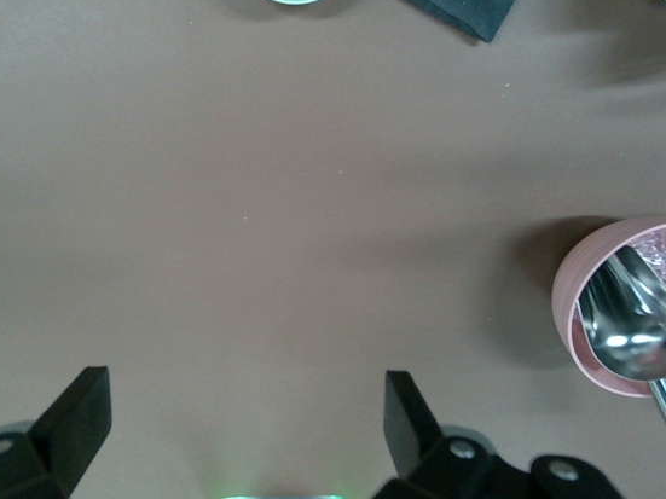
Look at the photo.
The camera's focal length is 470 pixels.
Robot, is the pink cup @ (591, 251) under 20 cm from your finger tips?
No.
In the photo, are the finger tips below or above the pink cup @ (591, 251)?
Below.
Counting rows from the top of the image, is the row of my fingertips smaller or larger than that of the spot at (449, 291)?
Larger.
